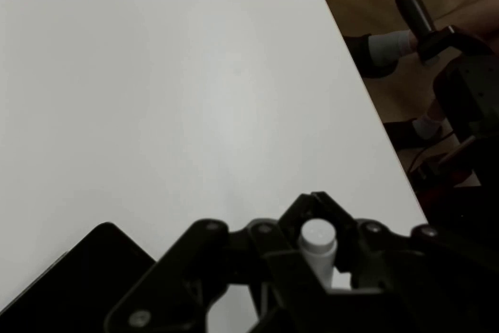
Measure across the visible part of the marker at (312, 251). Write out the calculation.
True size: about 1.0 cm
Edges: (300, 250), (335, 255)
Size in pixels = sqrt((335 - 300)^2 + (255 - 250)^2) = 35 px
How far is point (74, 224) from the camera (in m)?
0.274
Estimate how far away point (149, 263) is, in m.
0.263
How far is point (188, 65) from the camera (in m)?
0.358
